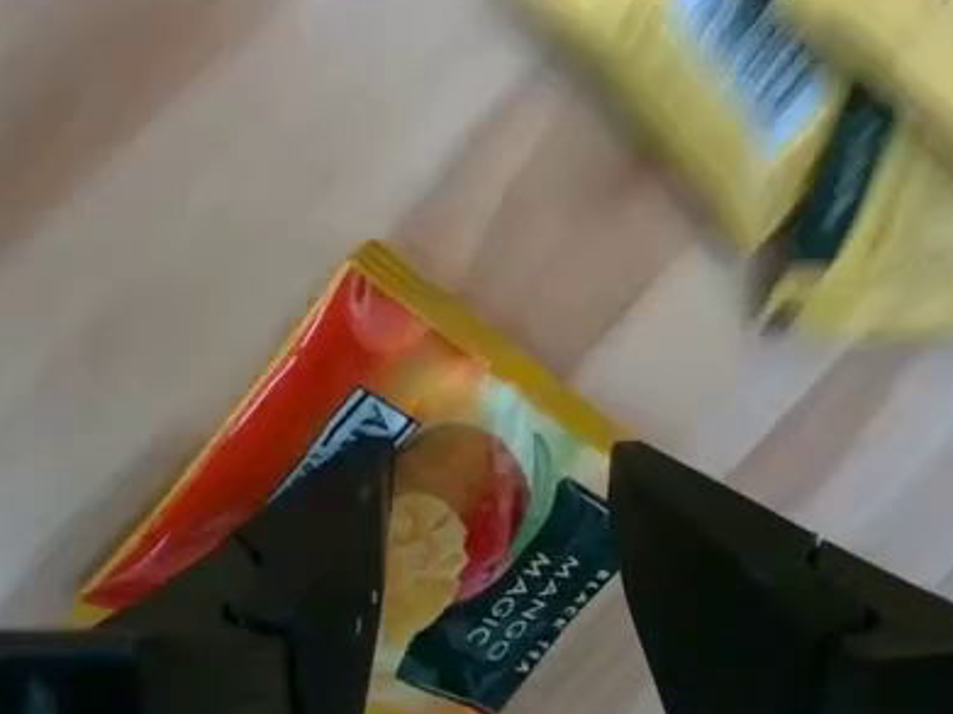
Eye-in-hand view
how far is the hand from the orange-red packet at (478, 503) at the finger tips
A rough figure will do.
0.01 m
